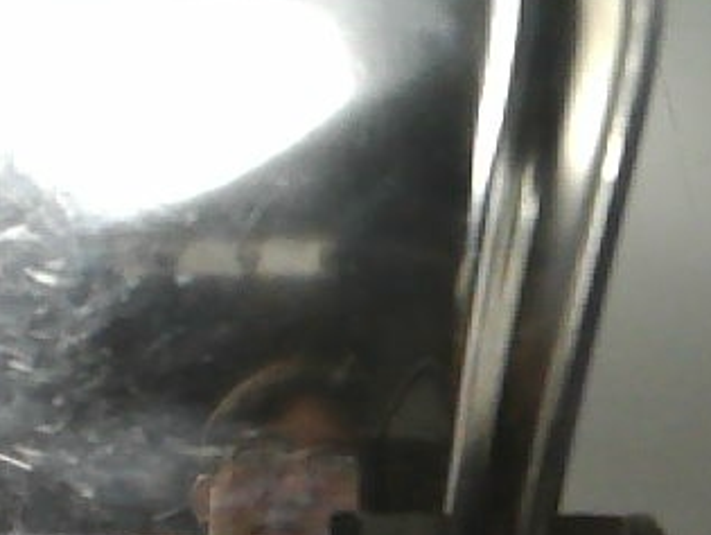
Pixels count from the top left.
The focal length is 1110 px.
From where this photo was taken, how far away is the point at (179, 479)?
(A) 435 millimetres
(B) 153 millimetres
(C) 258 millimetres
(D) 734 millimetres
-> B
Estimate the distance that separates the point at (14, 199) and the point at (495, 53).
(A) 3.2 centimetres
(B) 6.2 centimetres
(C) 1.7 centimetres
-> B
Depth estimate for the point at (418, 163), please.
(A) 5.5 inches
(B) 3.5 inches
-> A
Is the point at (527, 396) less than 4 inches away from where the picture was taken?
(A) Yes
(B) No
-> B
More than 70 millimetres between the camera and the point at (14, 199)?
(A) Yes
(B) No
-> A
